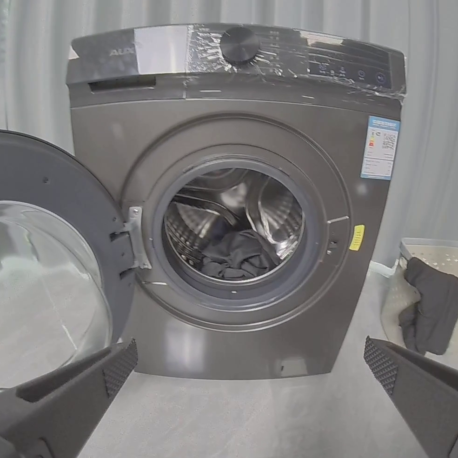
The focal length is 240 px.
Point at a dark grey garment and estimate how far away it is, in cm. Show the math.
Pixel: (241, 256)
Endpoints: (202, 257), (275, 252)
Size in the image = sqrt((275 - 202)**2 + (257 - 252)**2) = 73 px
Actual size ~ 19.5 cm
Depth = focal length * actual size / size in the image = 240 * 19.5 / 73 = 64.1 cm
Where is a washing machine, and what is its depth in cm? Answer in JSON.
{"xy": [207, 226], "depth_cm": 76.8}
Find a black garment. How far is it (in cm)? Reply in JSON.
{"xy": [427, 323], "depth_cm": 54.6}
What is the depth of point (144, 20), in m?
0.69
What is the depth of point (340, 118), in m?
0.37
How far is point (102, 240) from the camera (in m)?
0.36
